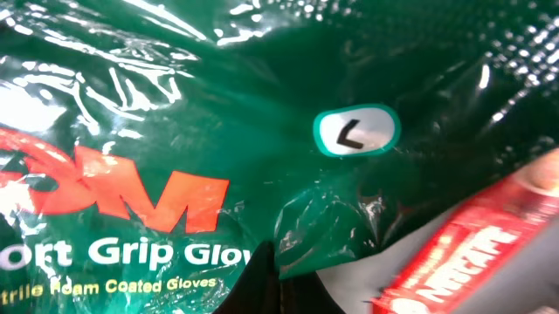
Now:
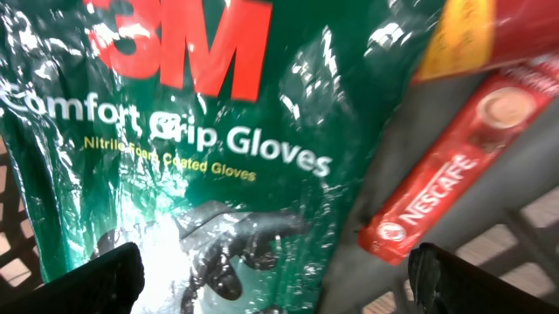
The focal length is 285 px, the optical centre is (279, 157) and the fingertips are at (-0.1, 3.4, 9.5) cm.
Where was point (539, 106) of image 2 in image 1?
out of view
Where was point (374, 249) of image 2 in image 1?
out of view
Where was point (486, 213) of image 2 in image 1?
[527, 292]
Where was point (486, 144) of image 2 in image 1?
[527, 212]
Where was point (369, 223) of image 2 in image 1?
[381, 295]
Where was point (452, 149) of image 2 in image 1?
[482, 219]
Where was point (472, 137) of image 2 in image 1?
[511, 205]
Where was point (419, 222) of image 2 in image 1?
[445, 299]
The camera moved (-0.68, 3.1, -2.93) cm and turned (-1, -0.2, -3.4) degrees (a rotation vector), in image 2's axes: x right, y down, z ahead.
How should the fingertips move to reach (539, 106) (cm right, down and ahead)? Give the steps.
Match in image 1: out of view, so can't triangulate
Depth ≈ 11.8 cm
Right of the camera ≈ 10.9 cm
Down from the camera ≈ -2.2 cm
Offset = (right, down, depth) − fingertips = (10.9, -2.2, 11.8) − (-0.1, 3.4, 9.5) = (11.0, -5.6, 2.3) cm
If I closed now, would that point be between the fingertips? no
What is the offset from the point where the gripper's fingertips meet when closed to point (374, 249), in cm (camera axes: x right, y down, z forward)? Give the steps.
Match in image 1: out of view, so can't triangulate
Depth ≈ 17.3 cm
Right of the camera = (x − centre x) × depth ÷ focal length = (374 − 279) × 17.3 ÷ 285 = 5.8 cm
Down from the camera = (y − centre y) × depth ÷ focal length = (249 − 157) × 17.3 ÷ 285 = 5.6 cm
Offset = (right, down, depth) − fingertips = (5.8, 5.6, 17.3) − (-0.1, 3.4, 9.5) = (5.9, 2.2, 7.8) cm
If I closed now, would that point be between the fingertips? no
